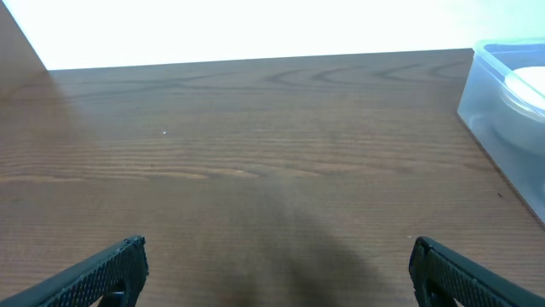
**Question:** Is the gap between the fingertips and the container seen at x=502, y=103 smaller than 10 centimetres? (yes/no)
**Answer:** no

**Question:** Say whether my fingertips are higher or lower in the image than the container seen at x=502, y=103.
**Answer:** lower

